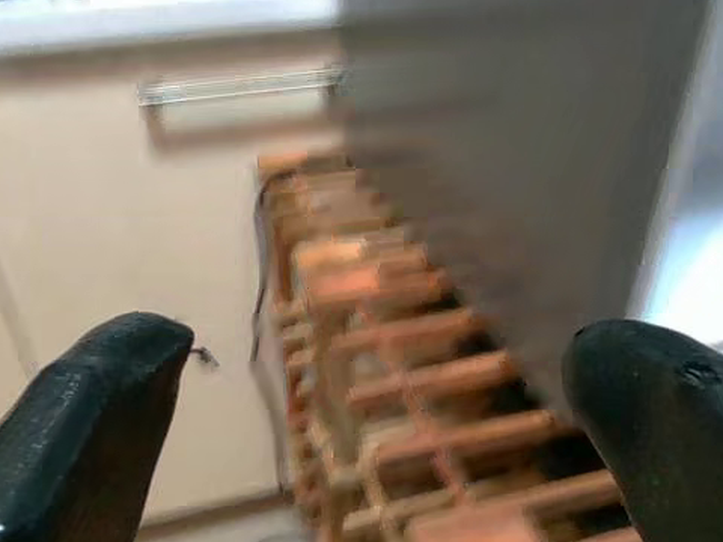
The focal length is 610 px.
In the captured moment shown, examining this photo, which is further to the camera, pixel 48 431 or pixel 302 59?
pixel 302 59

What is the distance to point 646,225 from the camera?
0.218 meters

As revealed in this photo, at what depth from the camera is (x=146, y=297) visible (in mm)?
687

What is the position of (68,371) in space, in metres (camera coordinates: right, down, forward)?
(-0.035, 0.012, 0.071)

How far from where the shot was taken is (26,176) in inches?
23.21

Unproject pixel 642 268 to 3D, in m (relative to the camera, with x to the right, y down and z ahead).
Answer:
(0.103, -0.001, 0.227)

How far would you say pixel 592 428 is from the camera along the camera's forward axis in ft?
0.325

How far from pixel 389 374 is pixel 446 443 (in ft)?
0.186

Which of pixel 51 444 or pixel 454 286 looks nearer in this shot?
pixel 51 444

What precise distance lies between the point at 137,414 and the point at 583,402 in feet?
0.226

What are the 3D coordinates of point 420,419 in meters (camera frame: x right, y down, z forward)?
(0.030, 0.077, 0.315)

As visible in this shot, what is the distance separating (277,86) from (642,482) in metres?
0.581

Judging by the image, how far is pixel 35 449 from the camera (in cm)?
5.9

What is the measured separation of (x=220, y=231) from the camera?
26.39 inches

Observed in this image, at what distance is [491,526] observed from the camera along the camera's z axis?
0.250m

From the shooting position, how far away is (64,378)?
0.228 feet

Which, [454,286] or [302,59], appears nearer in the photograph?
[454,286]

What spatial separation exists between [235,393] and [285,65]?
16.72 inches

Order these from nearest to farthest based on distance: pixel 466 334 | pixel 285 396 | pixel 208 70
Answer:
pixel 466 334, pixel 208 70, pixel 285 396

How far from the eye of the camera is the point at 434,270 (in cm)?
41.9

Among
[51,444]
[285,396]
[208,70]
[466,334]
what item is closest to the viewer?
[51,444]

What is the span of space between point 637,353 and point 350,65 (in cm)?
53.2
